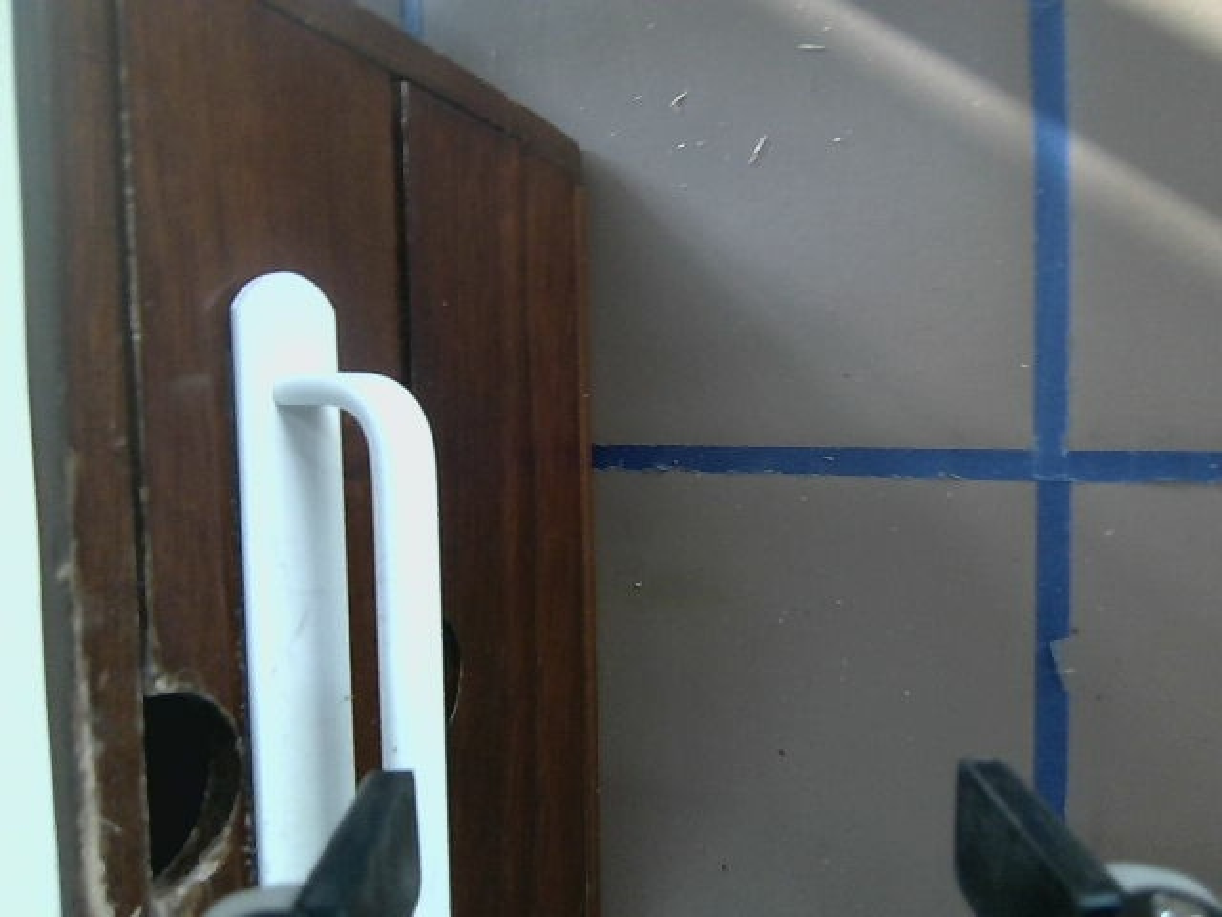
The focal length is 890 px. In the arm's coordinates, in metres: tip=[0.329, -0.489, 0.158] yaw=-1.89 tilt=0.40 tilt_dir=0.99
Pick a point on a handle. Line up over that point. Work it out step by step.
Handle: at (291, 390)
Where the gripper would land: (828, 623)
Offset right in the image ≈ -0.080 m
Offset up in the image ≈ 0.074 m
Image right, in the arm's axes = (cos(yaw), sin(yaw)) = (cos(-1.89), sin(-1.89)) = (-0.314, -0.949)
Image up, in the arm's axes = (-sin(yaw), cos(yaw)) = (0.949, -0.314)
Move = offset right × image right + offset up × image up = -0.080 × (-0.314, -0.949) + 0.074 × (0.949, -0.314) = (0.095, 0.053) m
Goal = tip + move = (0.329, -0.489) + (0.095, 0.053) = (0.424, -0.436) m
Distance to move = √(0.095² + 0.053²) = 0.109 m
Lined up already (within 0.02 m)? 0.109 ≥ 0.02, so no
